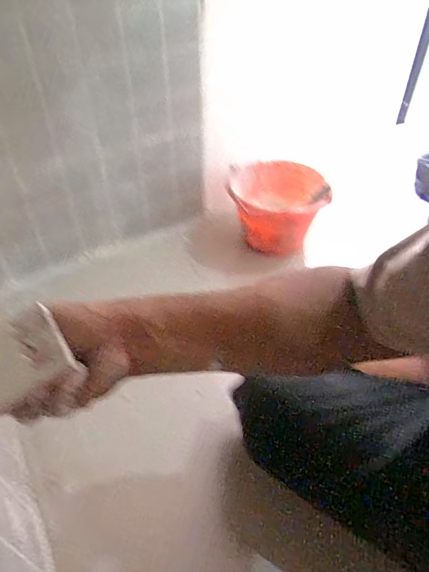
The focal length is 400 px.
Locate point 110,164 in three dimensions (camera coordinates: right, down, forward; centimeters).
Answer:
(-22.4, -26.2, 84.6)

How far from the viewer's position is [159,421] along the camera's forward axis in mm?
645

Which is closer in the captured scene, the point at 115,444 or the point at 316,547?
the point at 316,547

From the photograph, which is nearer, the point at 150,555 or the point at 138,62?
the point at 150,555

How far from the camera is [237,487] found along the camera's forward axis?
55.8cm

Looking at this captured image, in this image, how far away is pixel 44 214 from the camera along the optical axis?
82.8 centimetres

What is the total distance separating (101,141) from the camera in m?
0.810

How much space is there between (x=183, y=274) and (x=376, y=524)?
0.658m

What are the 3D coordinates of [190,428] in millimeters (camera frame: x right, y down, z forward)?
(-39, 230, 650)

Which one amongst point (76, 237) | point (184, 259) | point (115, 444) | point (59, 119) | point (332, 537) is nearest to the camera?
point (332, 537)

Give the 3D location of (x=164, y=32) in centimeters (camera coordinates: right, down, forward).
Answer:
(-9.7, -48.9, 74.9)

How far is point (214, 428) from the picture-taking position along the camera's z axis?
654 mm

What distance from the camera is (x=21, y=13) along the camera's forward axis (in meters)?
0.612

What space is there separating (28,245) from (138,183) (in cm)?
27.6

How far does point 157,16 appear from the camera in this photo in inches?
27.92

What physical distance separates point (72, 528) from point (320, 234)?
1762 mm

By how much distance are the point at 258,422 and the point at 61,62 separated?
2.250 ft

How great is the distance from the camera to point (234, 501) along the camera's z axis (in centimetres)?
55.5

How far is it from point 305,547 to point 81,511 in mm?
304

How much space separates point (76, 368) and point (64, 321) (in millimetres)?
44

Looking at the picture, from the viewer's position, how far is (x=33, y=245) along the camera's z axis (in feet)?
2.805

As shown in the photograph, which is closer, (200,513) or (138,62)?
(200,513)

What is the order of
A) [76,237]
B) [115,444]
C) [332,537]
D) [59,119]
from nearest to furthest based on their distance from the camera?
1. [332,537]
2. [115,444]
3. [59,119]
4. [76,237]
